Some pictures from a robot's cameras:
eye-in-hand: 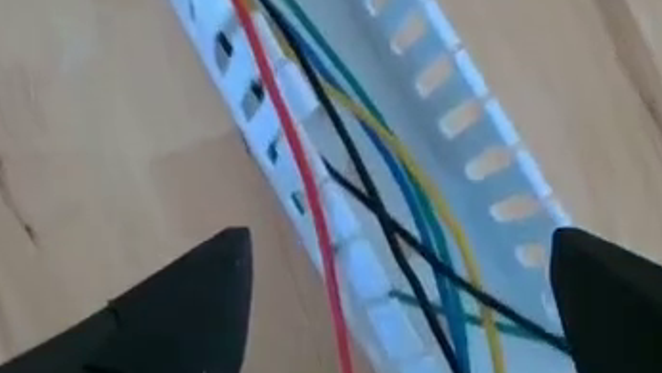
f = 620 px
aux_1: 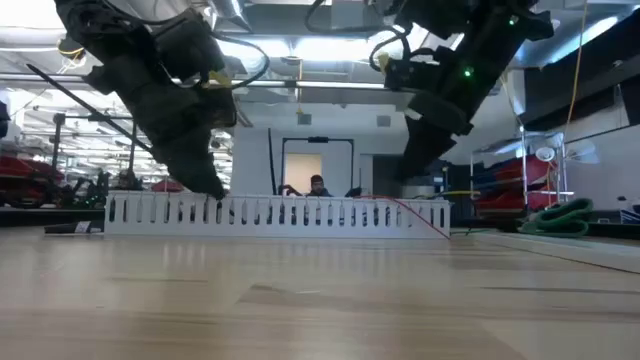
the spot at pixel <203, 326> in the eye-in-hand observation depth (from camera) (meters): 0.075
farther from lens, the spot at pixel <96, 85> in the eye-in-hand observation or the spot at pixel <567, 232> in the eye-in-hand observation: spot at pixel <96, 85> in the eye-in-hand observation
